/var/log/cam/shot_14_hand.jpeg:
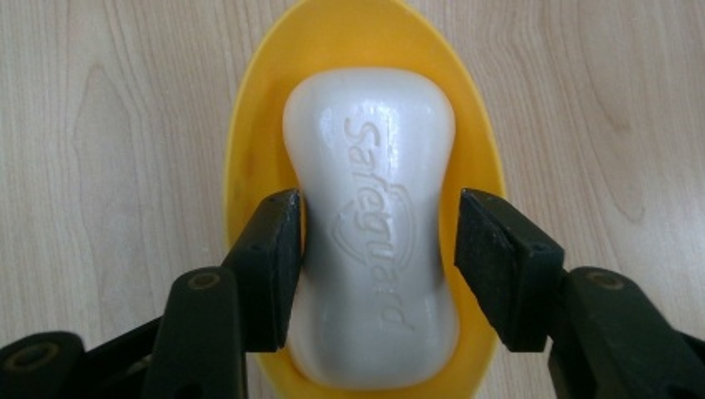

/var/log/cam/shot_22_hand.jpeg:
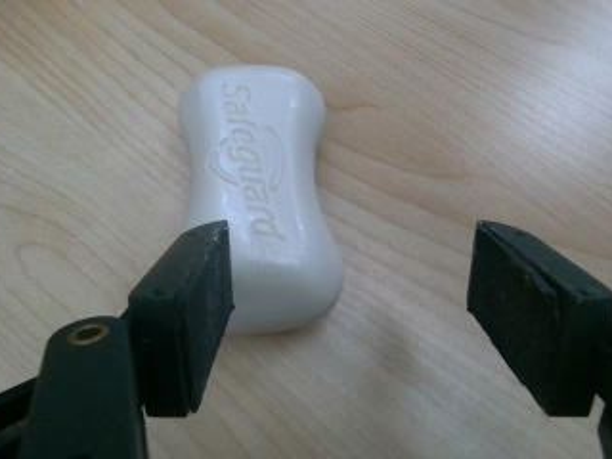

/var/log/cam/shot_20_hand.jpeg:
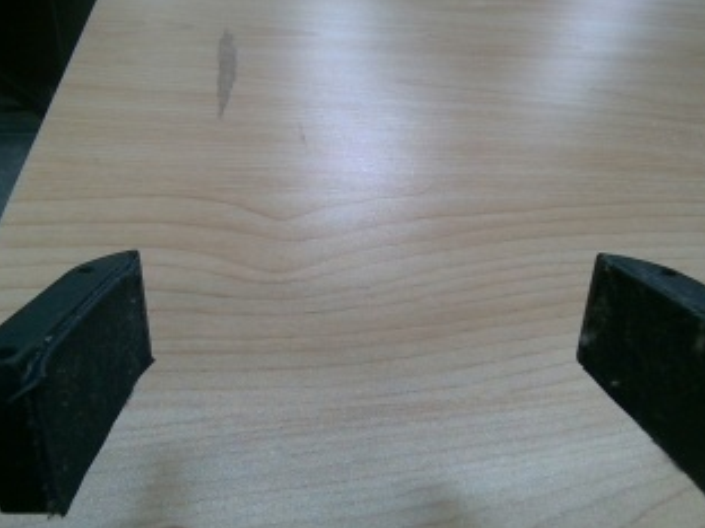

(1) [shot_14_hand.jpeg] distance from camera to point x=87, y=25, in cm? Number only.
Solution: 15.0
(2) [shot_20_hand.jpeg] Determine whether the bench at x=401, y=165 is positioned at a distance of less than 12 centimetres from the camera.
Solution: nope
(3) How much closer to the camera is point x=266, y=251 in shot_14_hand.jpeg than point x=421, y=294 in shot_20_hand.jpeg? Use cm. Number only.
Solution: 9.4
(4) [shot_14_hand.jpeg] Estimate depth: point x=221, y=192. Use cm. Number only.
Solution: 14.9
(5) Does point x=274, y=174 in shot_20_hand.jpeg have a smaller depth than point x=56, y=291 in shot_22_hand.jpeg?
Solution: nope
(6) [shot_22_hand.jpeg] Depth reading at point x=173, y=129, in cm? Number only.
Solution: 16.5
